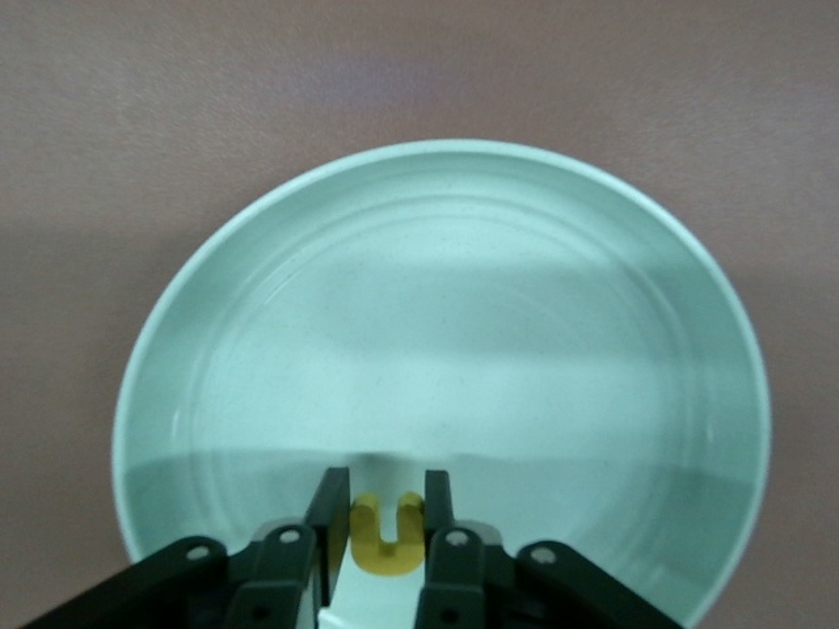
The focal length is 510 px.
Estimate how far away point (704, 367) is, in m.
0.159
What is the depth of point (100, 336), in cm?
16.4
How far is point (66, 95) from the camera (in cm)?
14.9
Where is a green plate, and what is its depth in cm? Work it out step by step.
Position in the image: (481, 311)
Edges: (144, 330), (767, 404)
Span in pixels = √((767 − 144)² + (404 − 330)²) = 627 px
Real span ≈ 18.3 cm
Distance from the camera = focal length × real span ÷ span in pixels = 510 × 18.3 ÷ 627 = 14.9 cm
